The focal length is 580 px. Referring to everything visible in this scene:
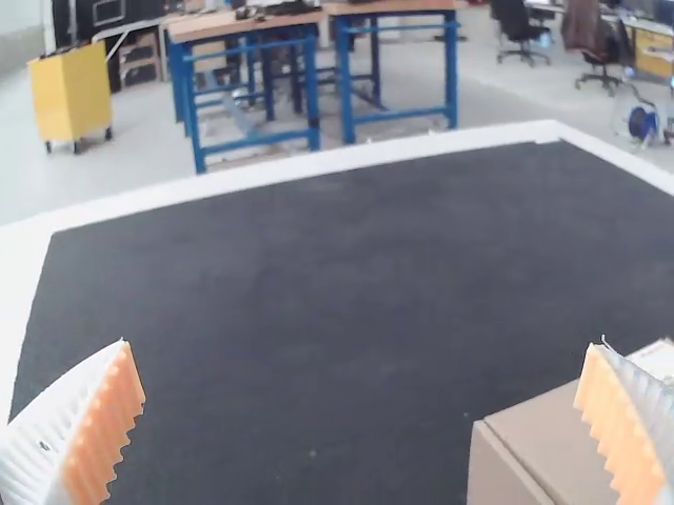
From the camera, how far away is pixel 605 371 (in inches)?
4.43

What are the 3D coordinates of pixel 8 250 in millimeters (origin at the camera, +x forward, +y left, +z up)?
(793, 589, 20)

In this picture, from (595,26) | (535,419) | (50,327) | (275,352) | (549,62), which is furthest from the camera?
(549,62)

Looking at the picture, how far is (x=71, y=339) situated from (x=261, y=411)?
0.865 feet

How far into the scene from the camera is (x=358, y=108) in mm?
4205

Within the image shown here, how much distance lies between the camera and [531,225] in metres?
0.767

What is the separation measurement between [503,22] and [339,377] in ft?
21.951

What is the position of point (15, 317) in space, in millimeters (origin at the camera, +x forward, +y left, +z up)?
(611, 444, -69)

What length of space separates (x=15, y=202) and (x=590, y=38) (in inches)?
211.33

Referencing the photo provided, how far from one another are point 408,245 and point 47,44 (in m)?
7.231

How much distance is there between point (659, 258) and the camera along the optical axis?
0.667 metres

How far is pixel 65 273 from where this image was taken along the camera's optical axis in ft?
2.326

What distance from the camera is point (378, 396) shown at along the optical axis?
1.583ft

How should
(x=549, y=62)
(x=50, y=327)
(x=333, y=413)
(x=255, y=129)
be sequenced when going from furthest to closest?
1. (x=549, y=62)
2. (x=255, y=129)
3. (x=50, y=327)
4. (x=333, y=413)

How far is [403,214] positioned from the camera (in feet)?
2.677

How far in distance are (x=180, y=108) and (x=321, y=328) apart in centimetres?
441.6

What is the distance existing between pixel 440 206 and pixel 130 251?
0.450 metres

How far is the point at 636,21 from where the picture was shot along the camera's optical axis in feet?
15.140

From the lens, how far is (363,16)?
3.136 m

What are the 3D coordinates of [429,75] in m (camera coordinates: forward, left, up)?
(5.233, -0.622, 1.778)

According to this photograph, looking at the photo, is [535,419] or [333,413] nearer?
[535,419]

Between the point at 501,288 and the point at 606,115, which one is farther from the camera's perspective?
the point at 606,115

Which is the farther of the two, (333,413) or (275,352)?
(275,352)
